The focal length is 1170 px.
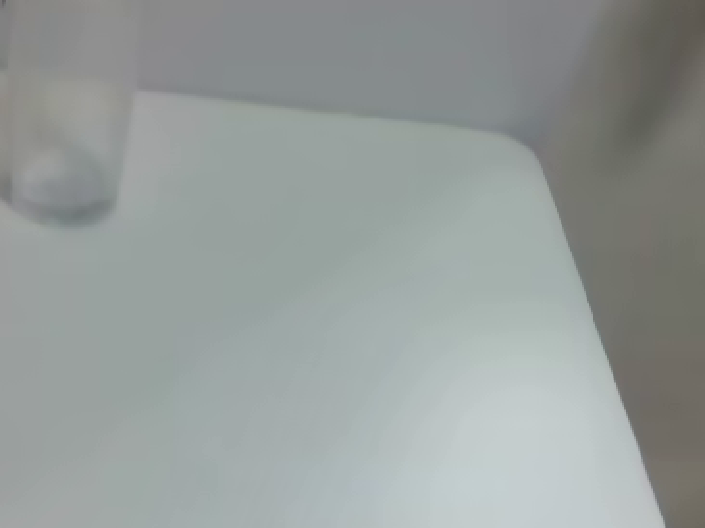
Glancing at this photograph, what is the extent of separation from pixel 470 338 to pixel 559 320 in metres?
0.050

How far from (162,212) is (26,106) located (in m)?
0.080

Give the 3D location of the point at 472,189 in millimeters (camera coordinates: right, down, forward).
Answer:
(62, -38, 606)

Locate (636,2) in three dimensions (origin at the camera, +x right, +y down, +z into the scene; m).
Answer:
(0.144, -0.132, 0.603)

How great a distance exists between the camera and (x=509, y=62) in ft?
2.041

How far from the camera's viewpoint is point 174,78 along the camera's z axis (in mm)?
609

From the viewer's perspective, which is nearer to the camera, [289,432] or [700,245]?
[289,432]

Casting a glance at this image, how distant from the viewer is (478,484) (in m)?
0.449

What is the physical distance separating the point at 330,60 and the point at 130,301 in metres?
0.192

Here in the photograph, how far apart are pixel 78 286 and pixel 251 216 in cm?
9.6

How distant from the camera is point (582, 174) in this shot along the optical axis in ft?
2.245

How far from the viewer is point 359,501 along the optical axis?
1.410ft

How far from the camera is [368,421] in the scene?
46.3 cm

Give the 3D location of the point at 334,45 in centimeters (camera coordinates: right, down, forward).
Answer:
(-0.9, -11.2, 60.4)

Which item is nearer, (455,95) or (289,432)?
(289,432)

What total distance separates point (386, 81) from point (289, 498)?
0.891 feet

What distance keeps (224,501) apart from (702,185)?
1.299 feet

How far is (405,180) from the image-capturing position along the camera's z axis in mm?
600

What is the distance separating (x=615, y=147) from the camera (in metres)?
0.669

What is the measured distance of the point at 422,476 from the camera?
44.6 cm
